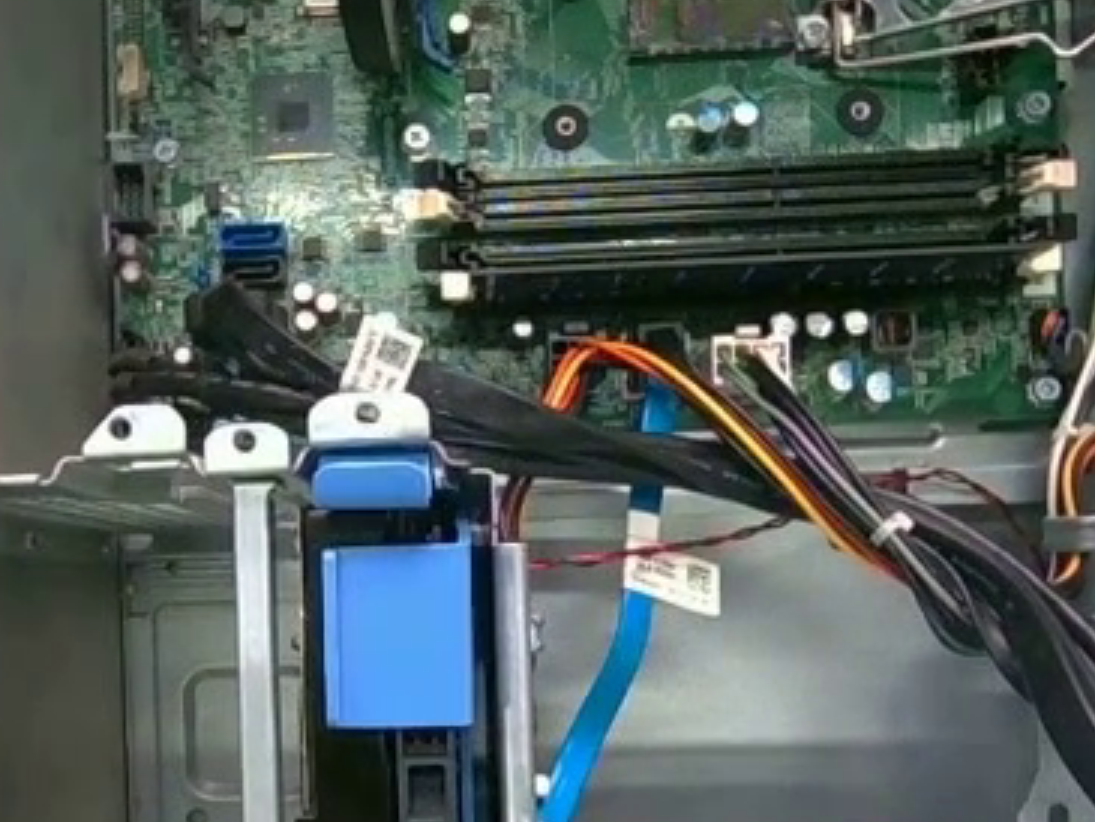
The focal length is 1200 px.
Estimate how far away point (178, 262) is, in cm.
31.3
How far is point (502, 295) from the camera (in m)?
0.296
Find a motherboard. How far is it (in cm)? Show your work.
Pixel: (517, 103)
Opposite edges: (109, 142), (1060, 142)
Span in pixels = 1060 − 109 = 951 px
True span ≈ 24.5 cm
Depth = focal length × true span ÷ span in pixels = 1200 × 24.5 ÷ 951 = 30.9 cm
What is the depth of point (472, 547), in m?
0.176
